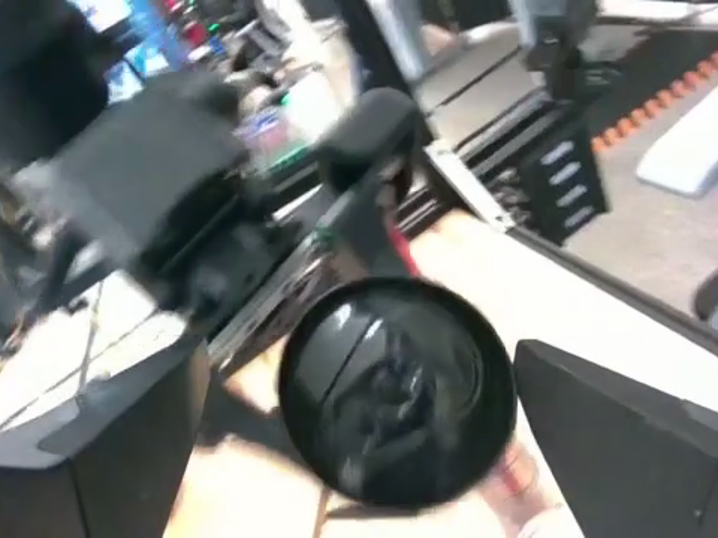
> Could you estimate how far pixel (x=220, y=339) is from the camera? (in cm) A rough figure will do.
17 cm
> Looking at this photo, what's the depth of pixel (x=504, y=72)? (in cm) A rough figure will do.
270 cm
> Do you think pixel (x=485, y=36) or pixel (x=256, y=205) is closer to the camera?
pixel (x=256, y=205)
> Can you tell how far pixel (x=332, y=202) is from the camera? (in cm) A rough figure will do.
19 cm
